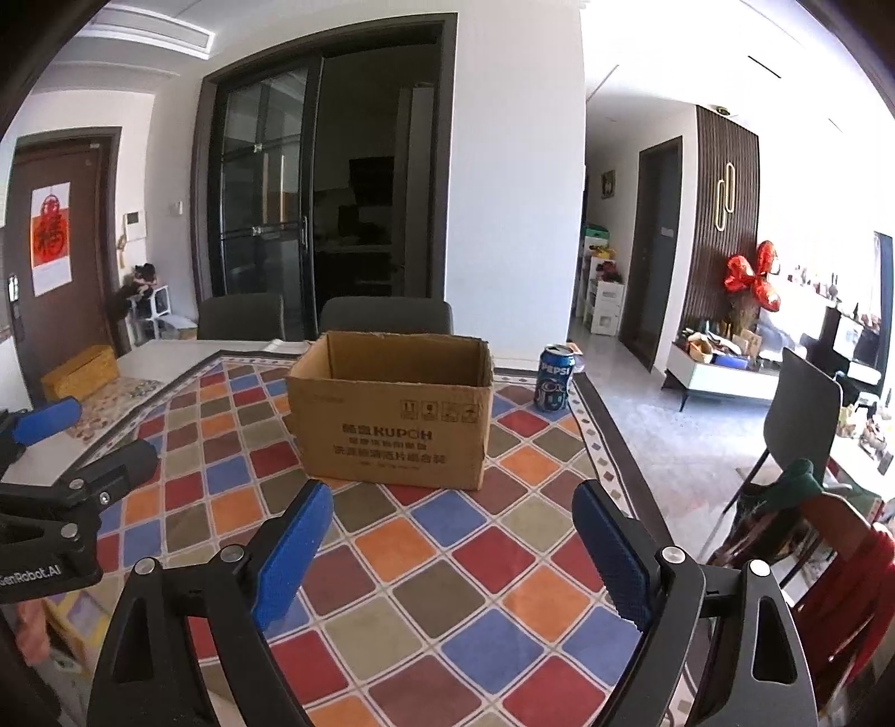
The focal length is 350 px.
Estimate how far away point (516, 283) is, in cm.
150.3
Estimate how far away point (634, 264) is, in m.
3.033
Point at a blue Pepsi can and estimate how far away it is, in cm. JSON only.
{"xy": [557, 359], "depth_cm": 55.8}
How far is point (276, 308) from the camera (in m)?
0.985
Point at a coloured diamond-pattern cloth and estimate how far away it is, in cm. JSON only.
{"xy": [439, 607], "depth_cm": 27.4}
